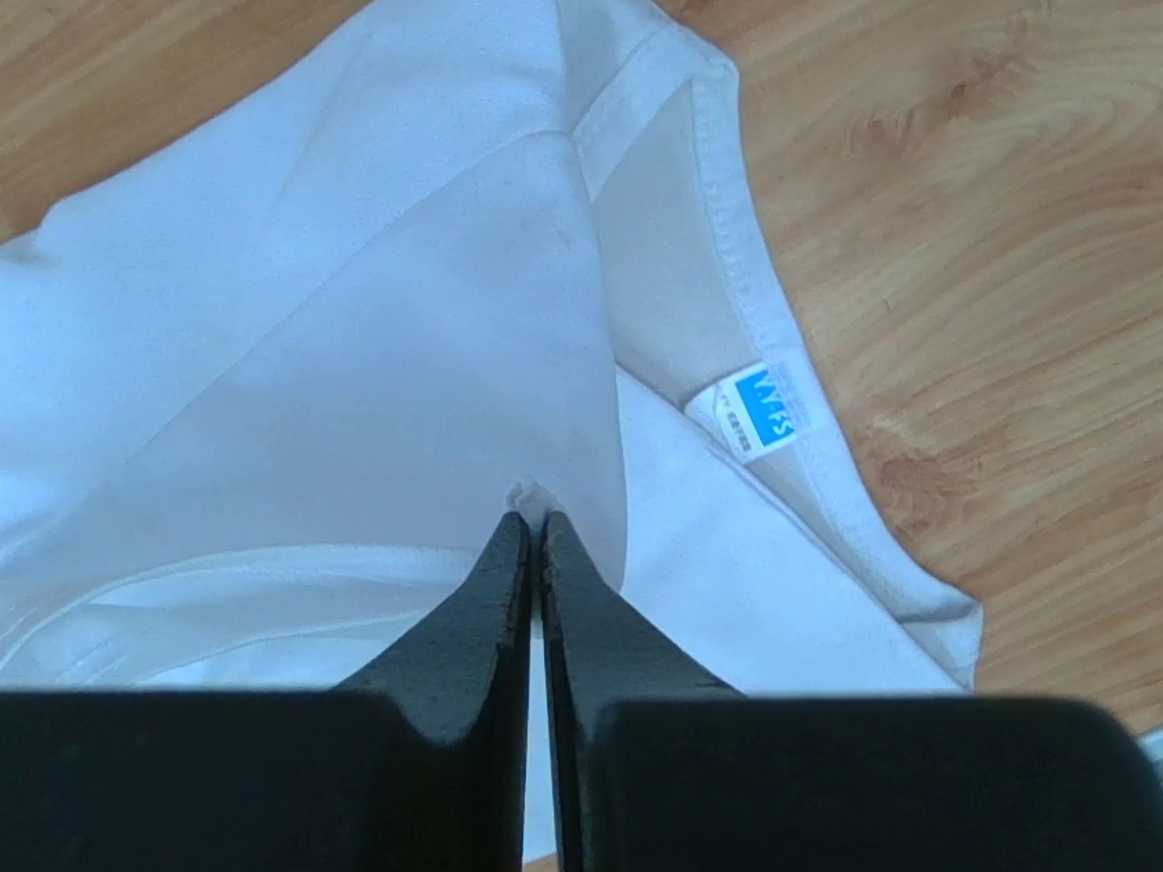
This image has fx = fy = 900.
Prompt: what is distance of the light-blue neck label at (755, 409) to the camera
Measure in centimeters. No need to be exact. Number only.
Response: 25

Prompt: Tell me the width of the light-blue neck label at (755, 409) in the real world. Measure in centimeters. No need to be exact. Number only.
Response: 2

